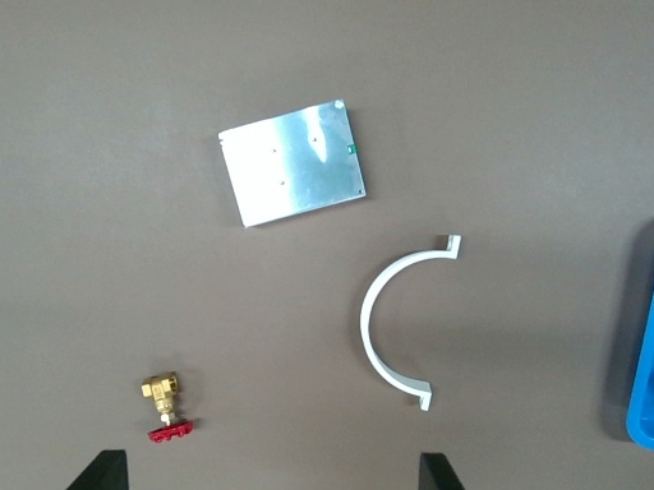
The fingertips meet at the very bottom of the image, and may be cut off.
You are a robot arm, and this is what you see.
> Please tell me the depth of the silver plate seen at (293, 165) as seen from the camera. Measure in meters. Format: JSON
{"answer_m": 0.50}
> Give the horizontal offset in the image from the fingertips to the curved white strip seen at (418, 388). Measure in meters. Format: JSON Count right as positive.
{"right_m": 0.14}
> How far does the hand need to go straight ahead to be even with the curved white strip seen at (418, 388) in meters? Format: JSON
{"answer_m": 0.39}
> In the gripper frame, how far must I translate up or down so I'm aligned with the silver plate seen at (293, 165) in meters? Format: JSON Use signs: + is up.
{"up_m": 0.16}
